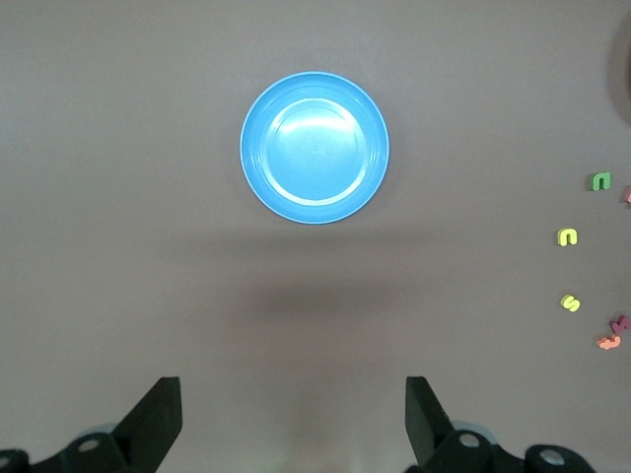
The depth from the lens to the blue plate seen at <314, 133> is 52 centimetres.
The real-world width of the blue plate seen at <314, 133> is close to 20 centimetres.
